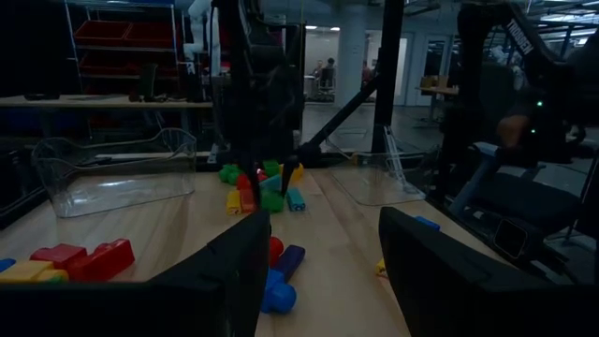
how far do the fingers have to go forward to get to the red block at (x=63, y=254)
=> 0.203 metres
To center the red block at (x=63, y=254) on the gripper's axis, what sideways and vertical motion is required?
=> 0.294 metres left, 0.158 metres down
